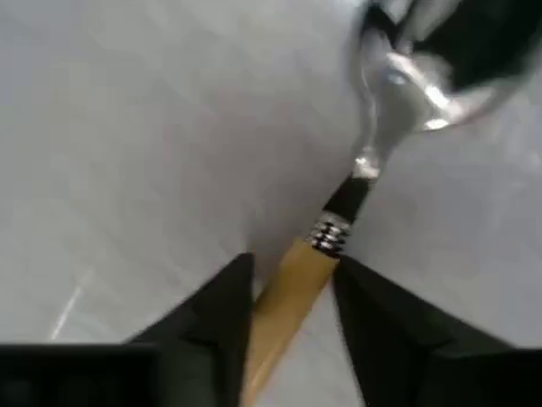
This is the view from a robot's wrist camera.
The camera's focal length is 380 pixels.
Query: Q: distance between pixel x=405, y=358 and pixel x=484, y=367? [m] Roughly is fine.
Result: Roughly 0.02 meters.
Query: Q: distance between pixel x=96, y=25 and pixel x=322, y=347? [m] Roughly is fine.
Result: Roughly 0.09 meters.
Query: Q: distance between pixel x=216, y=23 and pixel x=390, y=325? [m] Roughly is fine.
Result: Roughly 0.07 meters.
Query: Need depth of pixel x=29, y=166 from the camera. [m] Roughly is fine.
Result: Roughly 0.09 meters.
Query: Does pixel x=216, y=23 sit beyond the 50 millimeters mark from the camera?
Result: Yes.
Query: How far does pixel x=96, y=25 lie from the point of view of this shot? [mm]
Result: Roughly 83 millimeters.
